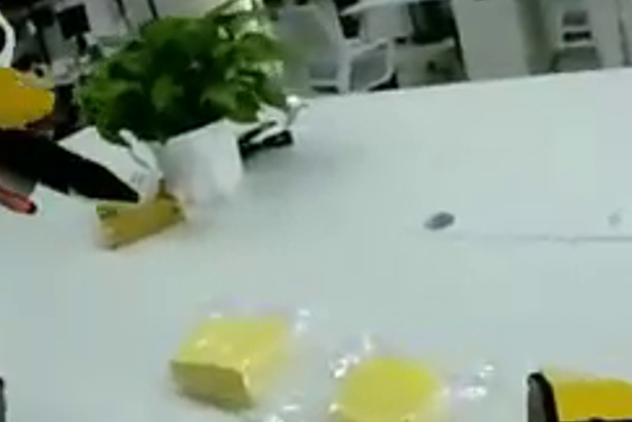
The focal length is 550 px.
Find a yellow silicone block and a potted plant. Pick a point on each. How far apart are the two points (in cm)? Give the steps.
Yellow silicone block: pixel (394, 399), depth ≈ 34.4 cm
Potted plant: pixel (196, 74), depth ≈ 87.8 cm
Gap across the image ≈ 35.1 cm
Depth gap = 87.8 − 34.4 = 53.4 cm
Total distance = √(gap across the image² + depth gap²) = √(35.1² + 53.4²) = 63.9 cm
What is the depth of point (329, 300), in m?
0.556
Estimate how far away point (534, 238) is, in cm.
52.9
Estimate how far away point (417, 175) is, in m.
0.783
